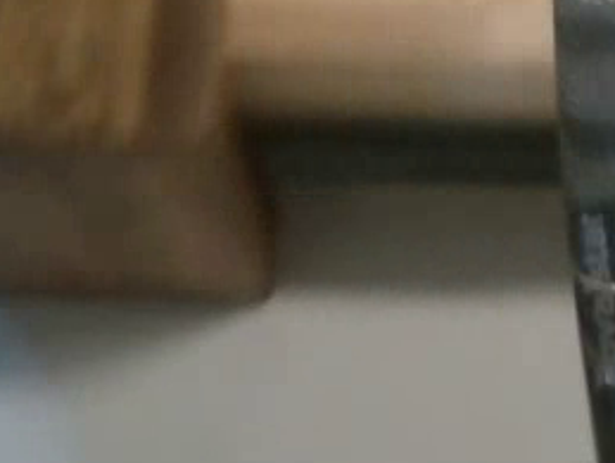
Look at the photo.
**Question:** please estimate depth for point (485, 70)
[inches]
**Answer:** Somewhere near 14.0in.

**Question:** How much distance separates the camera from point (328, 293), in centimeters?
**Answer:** Roughly 43.7cm.

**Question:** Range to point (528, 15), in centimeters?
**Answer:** 35.2cm from the camera.

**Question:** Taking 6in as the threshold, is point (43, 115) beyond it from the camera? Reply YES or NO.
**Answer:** YES

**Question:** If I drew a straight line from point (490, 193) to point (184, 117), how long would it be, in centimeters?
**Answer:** Looks like 14.8cm.

